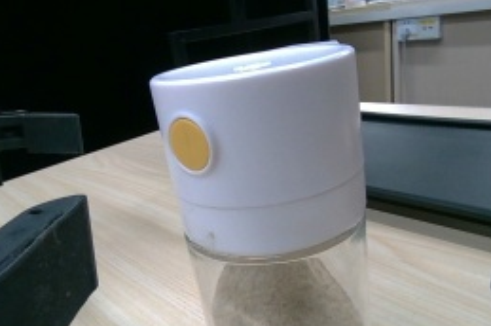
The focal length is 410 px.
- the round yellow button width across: 1.4 centimetres
